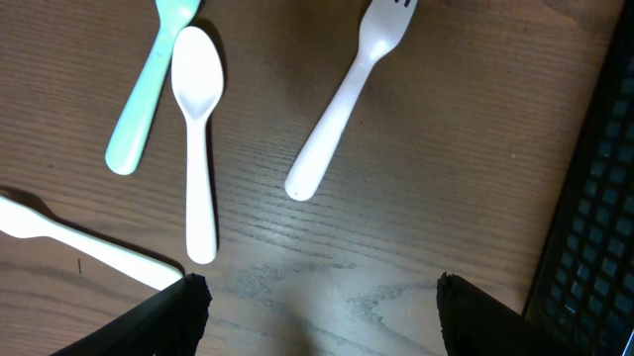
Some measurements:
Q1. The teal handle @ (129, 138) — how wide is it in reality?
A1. Approximately 1.7 centimeters

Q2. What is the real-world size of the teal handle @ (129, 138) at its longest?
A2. Approximately 10.0 centimeters

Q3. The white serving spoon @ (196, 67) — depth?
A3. Approximately 19.7 centimeters

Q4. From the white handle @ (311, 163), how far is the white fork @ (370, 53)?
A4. Approximately 7.8 centimeters

